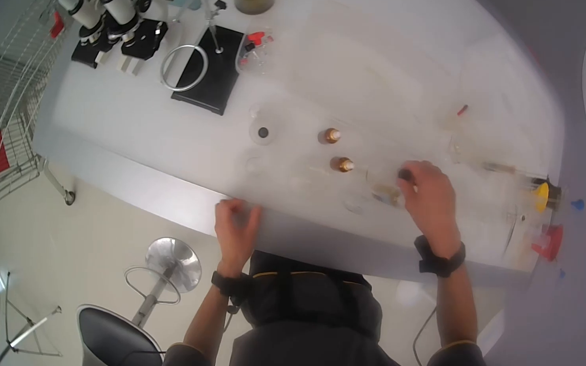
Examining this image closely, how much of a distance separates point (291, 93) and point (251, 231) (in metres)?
0.290

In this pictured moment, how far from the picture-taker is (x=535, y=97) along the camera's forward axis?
15.11 inches

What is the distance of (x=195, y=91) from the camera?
555 mm

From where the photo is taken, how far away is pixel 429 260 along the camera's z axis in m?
0.321

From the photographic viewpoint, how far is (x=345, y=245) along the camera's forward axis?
579 mm

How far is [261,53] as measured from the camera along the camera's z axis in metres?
0.468

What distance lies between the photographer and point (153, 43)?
353mm

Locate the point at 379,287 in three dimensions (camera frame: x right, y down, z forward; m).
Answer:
(0.599, 0.744, 1.535)

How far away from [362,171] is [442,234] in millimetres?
271

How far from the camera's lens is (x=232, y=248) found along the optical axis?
42.8cm

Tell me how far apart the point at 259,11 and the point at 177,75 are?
23.3cm

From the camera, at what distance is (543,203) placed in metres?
0.525

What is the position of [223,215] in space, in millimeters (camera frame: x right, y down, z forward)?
(-128, 60, 434)

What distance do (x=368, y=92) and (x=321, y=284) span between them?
1.468 feet

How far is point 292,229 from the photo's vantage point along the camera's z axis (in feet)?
1.819

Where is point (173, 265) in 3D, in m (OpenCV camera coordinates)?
(-0.743, 0.505, 1.309)
